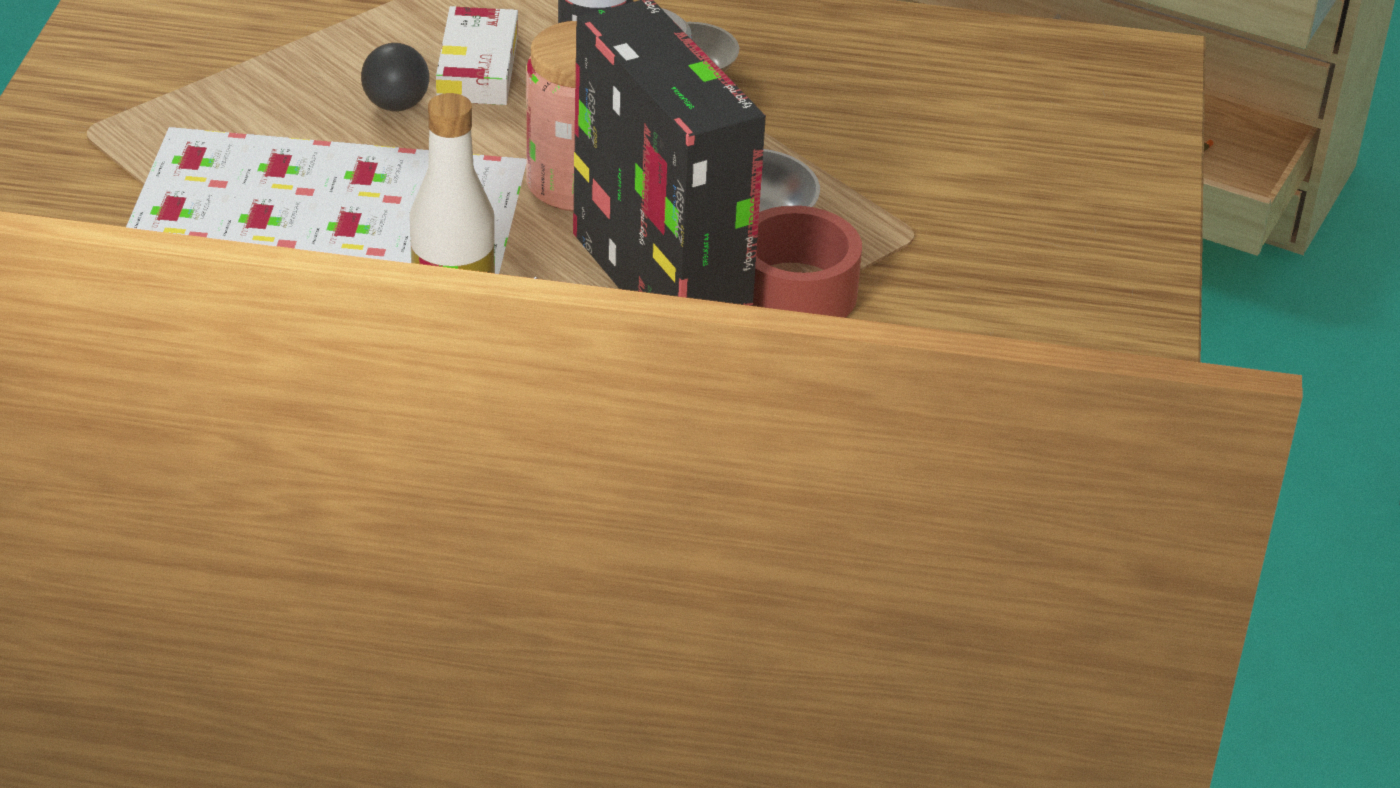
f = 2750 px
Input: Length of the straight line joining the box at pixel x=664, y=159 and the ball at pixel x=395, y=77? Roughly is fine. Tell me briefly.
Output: Just about 0.4 metres.
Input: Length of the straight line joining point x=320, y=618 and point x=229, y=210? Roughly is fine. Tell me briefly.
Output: Just about 0.5 metres.
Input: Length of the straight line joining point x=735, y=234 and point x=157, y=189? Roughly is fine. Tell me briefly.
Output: Just about 0.5 metres.
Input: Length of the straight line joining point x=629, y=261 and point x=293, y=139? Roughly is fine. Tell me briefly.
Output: Just about 0.3 metres.
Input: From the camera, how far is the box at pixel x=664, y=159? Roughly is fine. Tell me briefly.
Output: That's 2.0 metres.
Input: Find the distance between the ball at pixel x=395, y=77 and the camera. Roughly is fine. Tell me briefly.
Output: It's 2.3 metres away.
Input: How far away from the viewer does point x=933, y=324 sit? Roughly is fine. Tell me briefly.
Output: About 2.1 metres from the camera.
